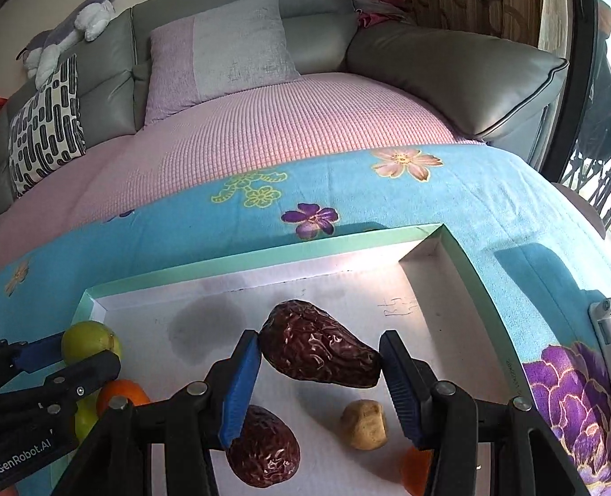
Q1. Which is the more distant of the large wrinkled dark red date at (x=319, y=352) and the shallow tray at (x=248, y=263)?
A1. The shallow tray is deeper.

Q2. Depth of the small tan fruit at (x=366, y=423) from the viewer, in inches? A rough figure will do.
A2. Looks like 4 inches.

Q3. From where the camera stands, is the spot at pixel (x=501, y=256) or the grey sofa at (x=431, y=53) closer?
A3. The spot at pixel (x=501, y=256) is closest.

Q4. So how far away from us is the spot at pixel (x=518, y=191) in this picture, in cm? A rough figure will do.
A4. The spot at pixel (x=518, y=191) sits about 23 centimeters away.

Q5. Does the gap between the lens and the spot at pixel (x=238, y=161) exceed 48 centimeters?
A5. Nope.

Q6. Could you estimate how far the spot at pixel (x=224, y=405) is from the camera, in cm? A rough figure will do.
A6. The spot at pixel (x=224, y=405) sits about 7 centimeters away.

